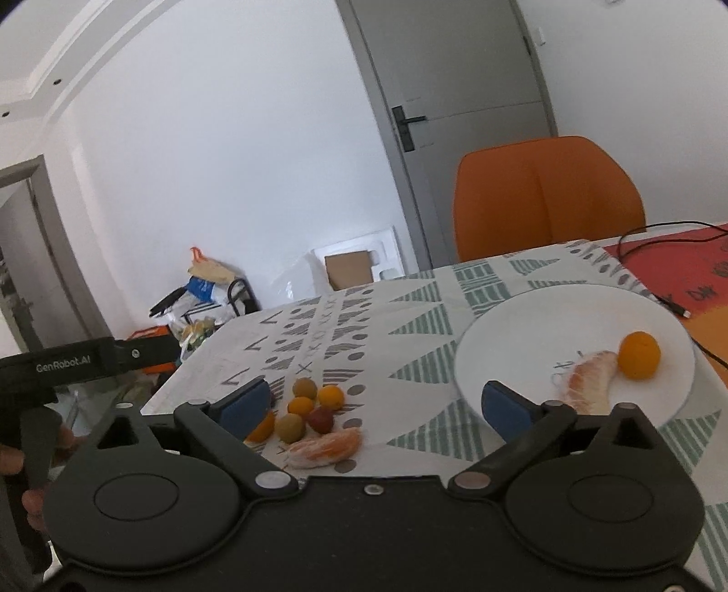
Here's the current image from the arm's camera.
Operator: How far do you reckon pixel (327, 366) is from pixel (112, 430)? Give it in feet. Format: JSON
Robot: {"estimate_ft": 1.0}
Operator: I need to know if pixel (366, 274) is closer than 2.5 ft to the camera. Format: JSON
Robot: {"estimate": false}
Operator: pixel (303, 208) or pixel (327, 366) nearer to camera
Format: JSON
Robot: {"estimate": "pixel (327, 366)"}
